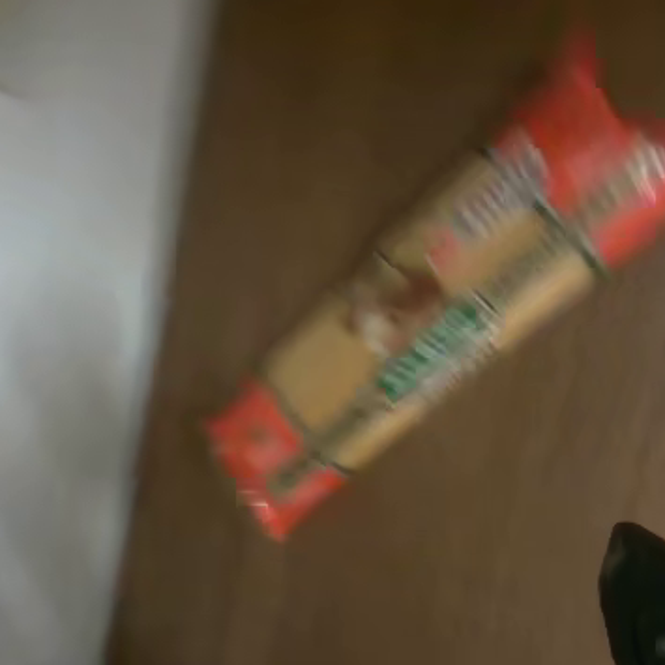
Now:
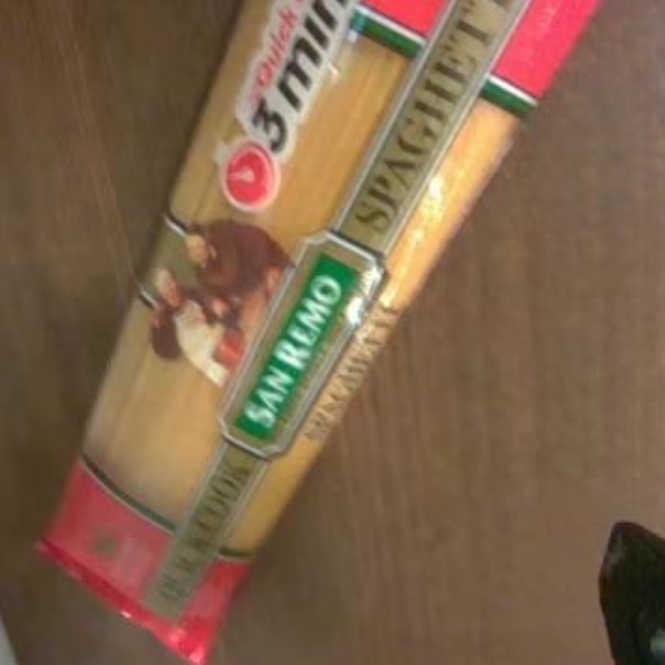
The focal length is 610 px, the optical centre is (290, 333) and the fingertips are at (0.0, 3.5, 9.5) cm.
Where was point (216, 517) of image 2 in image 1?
[337, 440]
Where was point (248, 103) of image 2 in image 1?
[454, 214]
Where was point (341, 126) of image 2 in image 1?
[503, 243]
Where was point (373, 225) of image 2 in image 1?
[500, 297]
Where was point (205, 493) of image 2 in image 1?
[338, 421]
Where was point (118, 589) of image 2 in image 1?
[252, 469]
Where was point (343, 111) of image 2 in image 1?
[509, 238]
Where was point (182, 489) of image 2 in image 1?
[324, 414]
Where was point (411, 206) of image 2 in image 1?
[521, 295]
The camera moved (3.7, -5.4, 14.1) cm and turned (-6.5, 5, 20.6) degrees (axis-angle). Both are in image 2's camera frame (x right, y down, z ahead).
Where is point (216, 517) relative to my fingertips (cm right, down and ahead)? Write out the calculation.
Match in image 1: (337, 440)
Lens distortion: small
Corrected for the turn = (337, 440) rotated by (6.5, -5, -20.6) degrees = (306, 357)
Shift in y = 357 − 517 = -160 px
Pixels from centre = 357 − 333 = 24 px
Depth = (focal length × move down − pixels from centre × move ahead) / shift = (610 × (-5.4) − 24 × 14.1) / (-160) = (-3294 − 338.4) / (-160) = -3632.4 / (-160) = 22.7 cm
Right of the camera = (x − centre x) × depth / focal length = (216 − 290) × 22.7 / 610 = -2.8 cm
Down from the camera = (y − centre y) × depth / focal length = (517 − 333) × 22.7 / 610 = 6.8 cm
From the fingertips = (right, down, depth) − fingertips = (-2.8, 6.8, 22.7) − (0.0, 3.5, 9.5) = (-2.8, 3.3, 13.2) cm
Between the fingers? no
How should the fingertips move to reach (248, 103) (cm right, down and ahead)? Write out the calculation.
Match in image 1: (454, 214)
Lens distortion: small
Corrected for the turn = (454, 214) rotated by (6.5, -5, -20.6) degrees = (338, 102)
Shift in x = 338 − 248 = 90 px
Pixels from centre = 338 − 290 = 48 px
Depth = (focal length × move right − pixels from centre × move ahead) / shift = (610 × 3.7 − 48 × 14.1) / 90 = (2257 − 676.8) / 90 = 1580.2 / 90 = 17.6 cm
Right of the camera = (x − centre x) × depth / focal length = (248 − 290) × 17.6 / 610 = -1.2 cm
Down from the camera = (y − centre y) × depth / focal length = (103 − 333) × 17.6 / 610 = -6.6 cm
From the fingertips = (right, down, depth) − fingertips = (-1.2, -6.6, 17.6) − (0.0, 3.5, 9.5) = (-1.2, -10.1, 8.1) cm
Between the fingers? no
